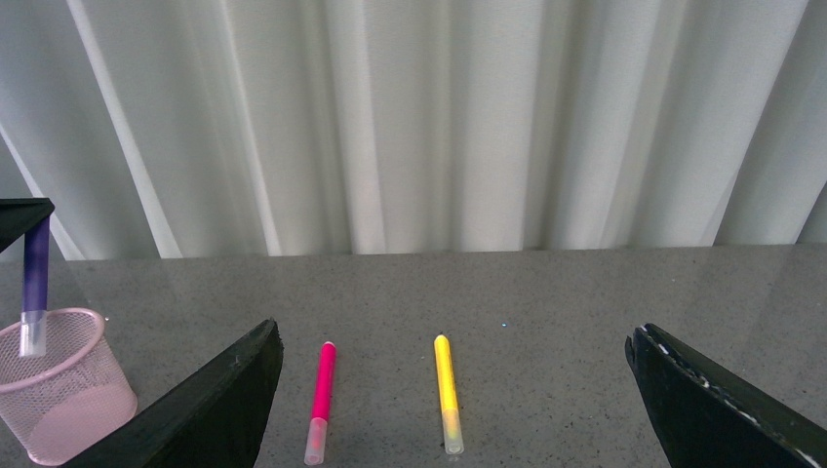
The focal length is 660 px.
- Suppose two grippers wait at opposite side edges of the image. Which one, left or right, has the longer reach to the purple pen at x=35, y=283?
[A] right [B] left
- A
- If this photo were rotated 180 degrees, would the cup at x=59, y=396 end up left of centre?
[A] yes [B] no
- B
- The purple pen at x=35, y=283 sits toward which compass direction, east or west, if this photo was taken with the camera level and looking south?
[A] west [B] east
- B
